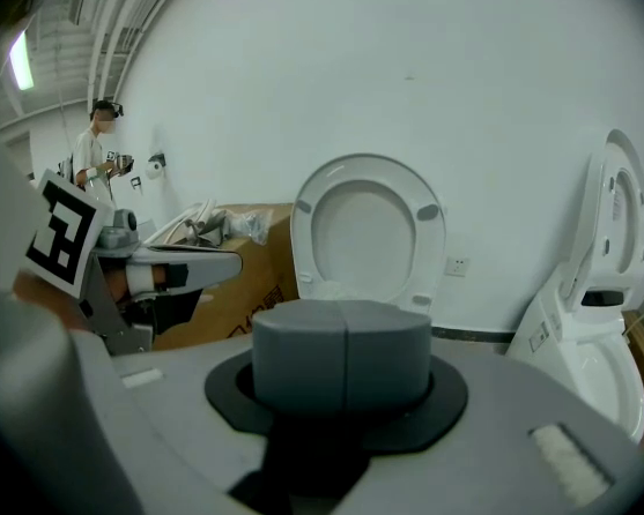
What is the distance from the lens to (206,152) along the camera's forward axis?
756 millimetres

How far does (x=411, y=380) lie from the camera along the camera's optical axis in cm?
7.1

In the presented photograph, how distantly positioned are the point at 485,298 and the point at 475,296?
45 mm

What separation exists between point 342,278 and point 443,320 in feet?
1.952

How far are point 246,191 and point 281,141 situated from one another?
0.305 meters

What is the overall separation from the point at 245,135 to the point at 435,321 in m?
1.176

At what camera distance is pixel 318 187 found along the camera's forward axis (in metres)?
0.357

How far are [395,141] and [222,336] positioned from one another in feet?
2.325

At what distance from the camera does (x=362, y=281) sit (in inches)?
16.55

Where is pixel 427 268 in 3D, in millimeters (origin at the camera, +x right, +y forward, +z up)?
(213, 318, -26)

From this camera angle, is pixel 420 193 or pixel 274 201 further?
pixel 274 201

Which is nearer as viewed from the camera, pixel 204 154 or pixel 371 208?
pixel 371 208

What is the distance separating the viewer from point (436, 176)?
1.342ft

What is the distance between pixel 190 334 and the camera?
12.86 inches

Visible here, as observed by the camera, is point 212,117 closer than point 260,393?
No

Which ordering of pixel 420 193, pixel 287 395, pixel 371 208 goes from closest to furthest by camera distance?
pixel 287 395 → pixel 420 193 → pixel 371 208

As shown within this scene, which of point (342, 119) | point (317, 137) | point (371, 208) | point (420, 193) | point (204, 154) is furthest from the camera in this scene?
point (204, 154)

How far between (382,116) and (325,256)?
17.15 inches

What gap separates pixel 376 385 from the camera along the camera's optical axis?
71mm

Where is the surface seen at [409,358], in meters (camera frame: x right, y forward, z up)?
(0.040, 0.071, -0.049)

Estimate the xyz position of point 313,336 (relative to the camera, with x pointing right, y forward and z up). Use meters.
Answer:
(-0.004, 0.071, -0.033)

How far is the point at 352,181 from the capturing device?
32.0 cm

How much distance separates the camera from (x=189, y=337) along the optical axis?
12.77 inches
